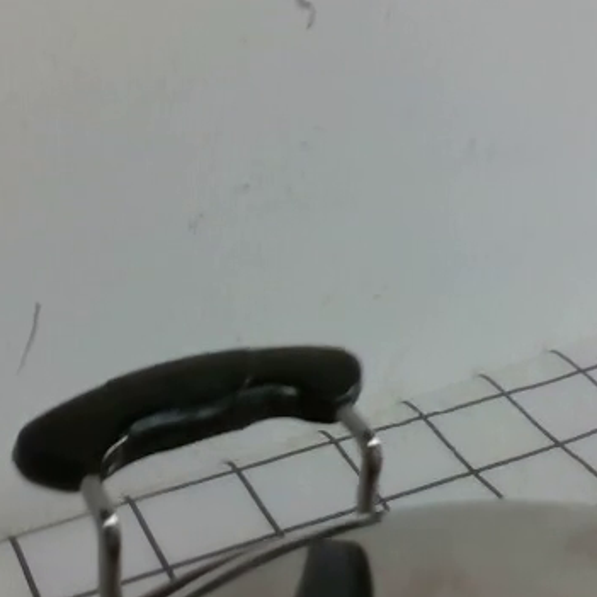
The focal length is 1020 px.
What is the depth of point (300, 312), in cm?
46.4
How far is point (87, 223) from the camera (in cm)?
37.1
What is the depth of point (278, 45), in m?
0.374
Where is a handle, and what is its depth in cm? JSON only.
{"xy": [176, 403], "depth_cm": 23.5}
